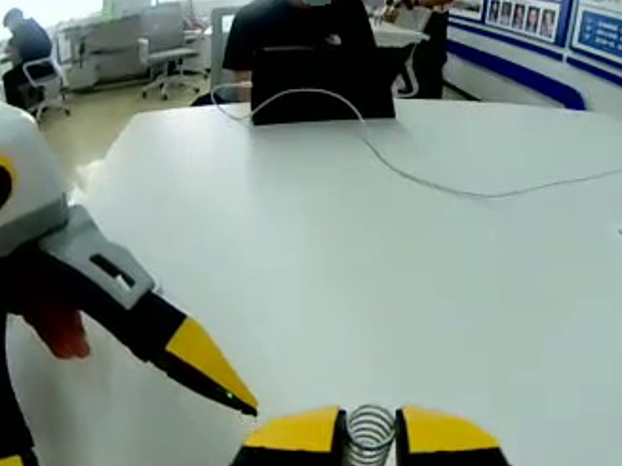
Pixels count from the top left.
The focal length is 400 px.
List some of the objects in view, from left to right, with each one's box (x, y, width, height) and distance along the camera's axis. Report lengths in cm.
- white office chair: [23, 55, 47, 67], 264.6 cm
- white office chair: [141, 2, 59, 97], 339.7 cm
- gray mesh chair: [209, 8, 31, 83], 122.3 cm
- black laptop: [251, 46, 152, 80], 57.9 cm

